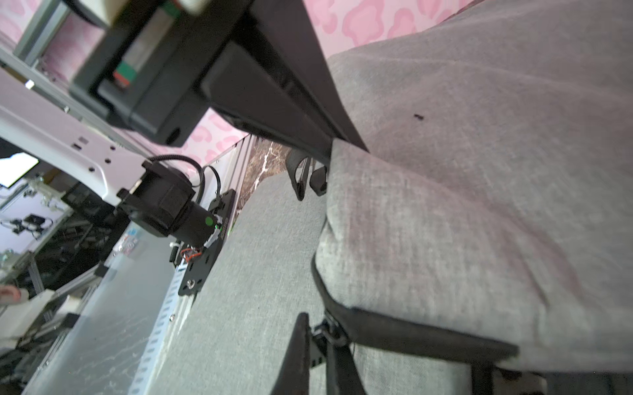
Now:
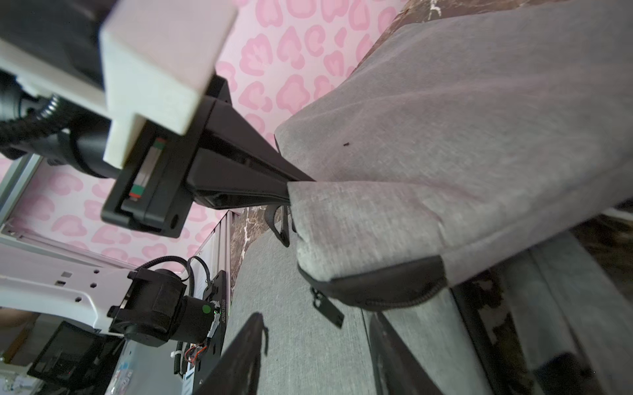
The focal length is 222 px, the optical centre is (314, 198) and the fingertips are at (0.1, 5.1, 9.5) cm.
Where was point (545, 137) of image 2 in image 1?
out of view
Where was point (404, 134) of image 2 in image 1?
[503, 141]
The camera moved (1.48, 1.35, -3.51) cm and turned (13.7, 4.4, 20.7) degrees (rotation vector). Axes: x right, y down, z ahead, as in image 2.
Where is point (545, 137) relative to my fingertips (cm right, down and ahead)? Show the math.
Match in image 1: out of view, so can't triangulate
Depth by eye ≈ 10.7 cm
Right of the camera ≈ 11.2 cm
Down from the camera ≈ -2.8 cm
From the fingertips = (right, down, depth) − fingertips = (11.2, -2.8, 10.7) − (0.1, 5.1, 9.5) = (11.1, -7.9, 1.2) cm
Between the fingers? no
